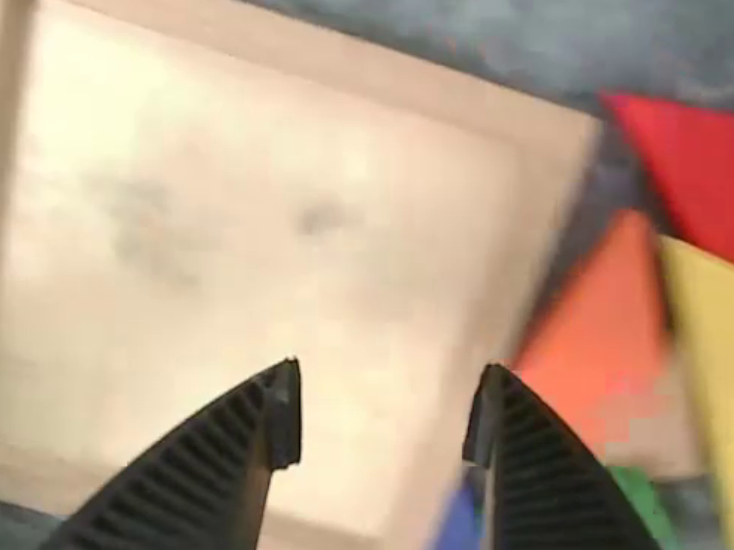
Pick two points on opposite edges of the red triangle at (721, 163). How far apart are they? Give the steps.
Real size ~ 2.7 cm
Opposite edges: (702, 246), (732, 115)
Apparent size = sqrt((732 - 702)**2 + (246 - 115)**2) = 134 px
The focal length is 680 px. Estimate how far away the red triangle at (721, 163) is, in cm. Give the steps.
Depth = focal length * real size / apparent size = 680 * 2.7 / 134 = 13.7 cm
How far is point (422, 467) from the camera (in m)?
0.164
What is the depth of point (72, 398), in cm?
17.1
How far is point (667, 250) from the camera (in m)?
0.147
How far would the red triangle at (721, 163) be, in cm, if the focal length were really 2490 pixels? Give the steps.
Depth = focal length * real size / apparent size = 2490 * 2.7 / 134 = 50.2 cm
